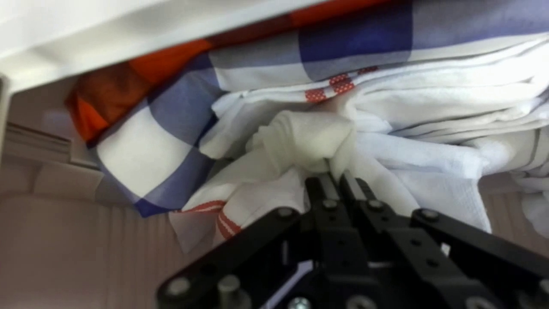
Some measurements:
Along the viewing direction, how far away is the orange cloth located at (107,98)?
about 0.172 meters

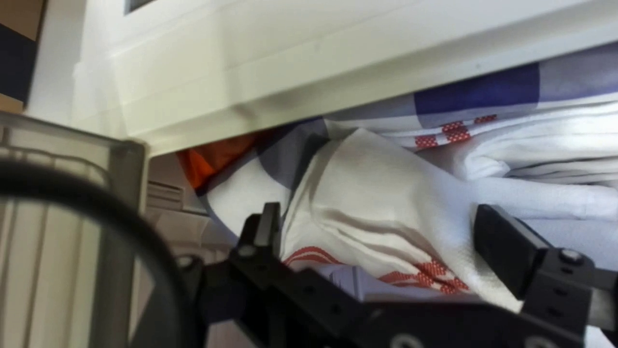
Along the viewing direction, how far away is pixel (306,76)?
about 0.107 meters

